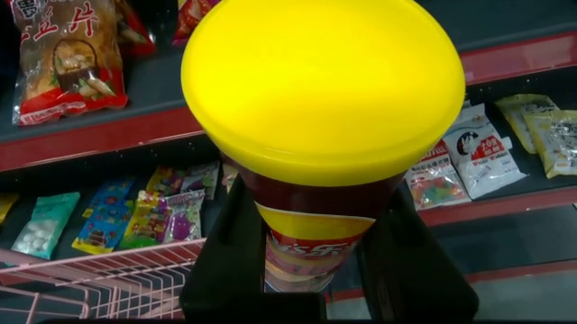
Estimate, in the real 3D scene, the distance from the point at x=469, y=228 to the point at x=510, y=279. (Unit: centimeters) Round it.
21cm
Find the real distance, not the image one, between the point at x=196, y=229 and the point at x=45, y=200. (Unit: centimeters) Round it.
53cm
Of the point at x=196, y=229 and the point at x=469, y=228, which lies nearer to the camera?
The point at x=196, y=229
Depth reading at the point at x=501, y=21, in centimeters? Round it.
36cm
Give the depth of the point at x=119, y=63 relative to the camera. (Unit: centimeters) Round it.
44cm
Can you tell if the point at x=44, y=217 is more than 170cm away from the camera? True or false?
False
